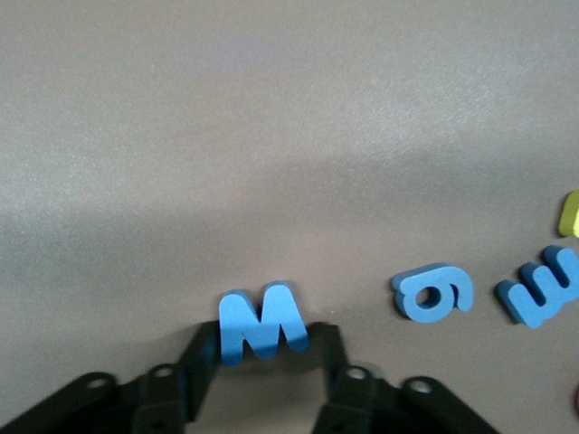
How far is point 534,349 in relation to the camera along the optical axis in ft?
0.559

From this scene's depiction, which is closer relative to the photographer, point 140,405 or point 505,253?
point 140,405

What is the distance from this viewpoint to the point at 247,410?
159mm

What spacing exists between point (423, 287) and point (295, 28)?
0.123 m

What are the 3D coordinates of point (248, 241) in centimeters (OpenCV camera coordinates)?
(-1.9, 0.9, 15.1)

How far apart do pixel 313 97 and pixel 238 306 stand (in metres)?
0.094

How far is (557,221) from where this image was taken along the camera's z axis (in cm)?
16.4

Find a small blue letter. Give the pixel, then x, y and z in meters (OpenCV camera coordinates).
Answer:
[434, 292], at (0.065, 0.032, 0.159)

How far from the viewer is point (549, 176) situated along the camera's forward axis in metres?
0.162

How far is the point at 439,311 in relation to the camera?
15.5 cm

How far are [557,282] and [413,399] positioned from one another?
10.5 centimetres

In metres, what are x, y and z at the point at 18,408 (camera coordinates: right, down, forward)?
(-0.117, 0.080, 0.149)

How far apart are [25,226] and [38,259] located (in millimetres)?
15

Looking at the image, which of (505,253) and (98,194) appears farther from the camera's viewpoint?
(505,253)

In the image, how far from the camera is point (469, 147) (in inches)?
6.17

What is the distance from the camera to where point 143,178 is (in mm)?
144

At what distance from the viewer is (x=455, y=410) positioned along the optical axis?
96 mm

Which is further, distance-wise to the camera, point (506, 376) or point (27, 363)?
point (506, 376)
